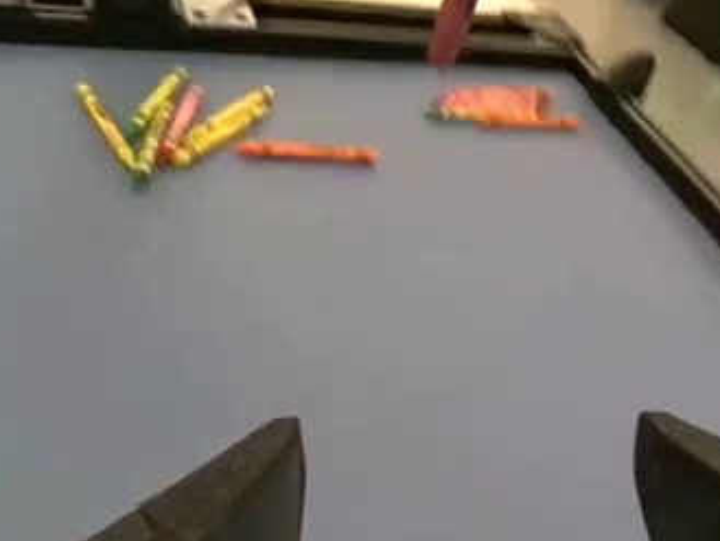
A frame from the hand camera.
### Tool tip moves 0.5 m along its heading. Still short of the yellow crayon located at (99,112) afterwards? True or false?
False.

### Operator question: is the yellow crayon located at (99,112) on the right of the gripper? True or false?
False.

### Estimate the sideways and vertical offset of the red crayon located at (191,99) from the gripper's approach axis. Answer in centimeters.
left 14.9, up 3.7

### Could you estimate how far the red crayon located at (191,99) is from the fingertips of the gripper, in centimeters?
42.3

